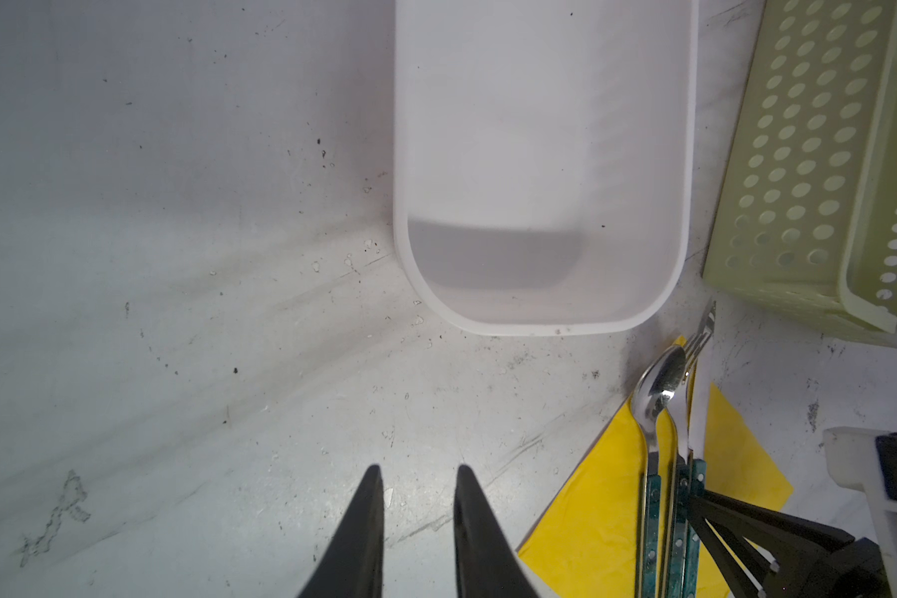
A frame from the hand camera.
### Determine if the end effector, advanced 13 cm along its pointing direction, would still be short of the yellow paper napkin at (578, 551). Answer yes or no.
no

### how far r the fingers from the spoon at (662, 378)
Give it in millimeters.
about 229 mm

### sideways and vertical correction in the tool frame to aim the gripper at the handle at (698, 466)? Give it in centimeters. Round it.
right: 23 cm; down: 15 cm

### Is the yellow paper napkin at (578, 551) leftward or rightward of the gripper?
right

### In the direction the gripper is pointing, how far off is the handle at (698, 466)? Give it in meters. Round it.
about 0.12 m

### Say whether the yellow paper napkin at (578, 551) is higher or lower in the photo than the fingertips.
lower

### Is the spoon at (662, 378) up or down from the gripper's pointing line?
down

